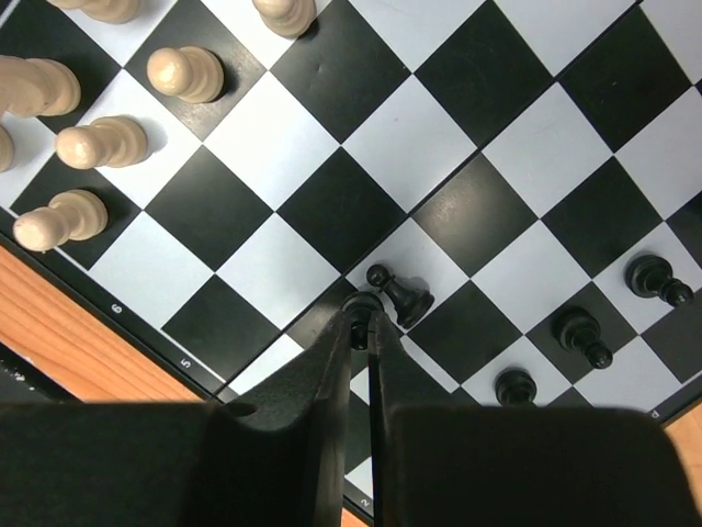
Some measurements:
Query: Camera distance of the surface at x=357, y=94?
A) 147 mm
B) 293 mm
C) 74 mm
D) 37 mm
Result: A) 147 mm
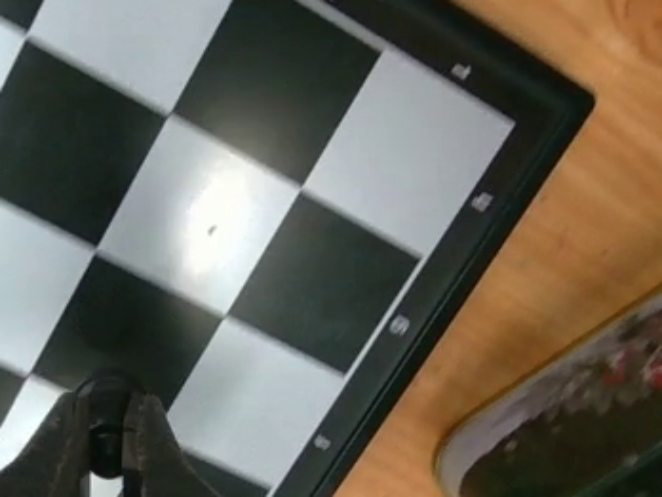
Query: Camera distance of the surface at x=333, y=318?
A) 184 mm
B) 321 mm
Result: A) 184 mm
